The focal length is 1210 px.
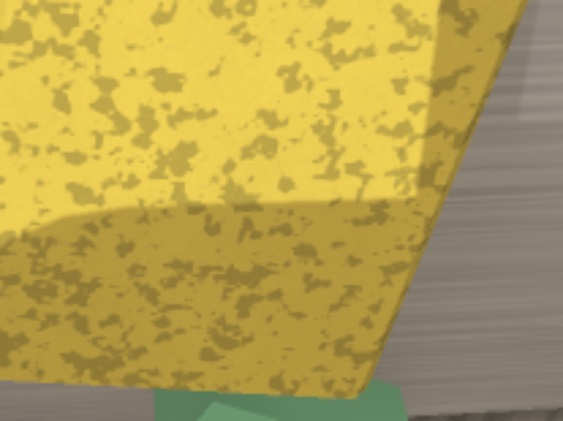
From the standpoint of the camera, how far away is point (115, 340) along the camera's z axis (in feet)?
0.588

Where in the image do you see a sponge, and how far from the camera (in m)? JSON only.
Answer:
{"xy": [240, 14], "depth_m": 0.144}

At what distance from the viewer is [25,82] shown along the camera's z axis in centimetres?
14.6

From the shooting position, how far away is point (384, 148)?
0.161 meters

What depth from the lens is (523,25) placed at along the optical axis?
0.194 metres

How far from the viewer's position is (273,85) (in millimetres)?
152

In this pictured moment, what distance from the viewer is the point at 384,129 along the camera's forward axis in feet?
0.523

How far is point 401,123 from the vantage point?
15.9cm

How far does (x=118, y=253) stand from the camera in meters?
0.168
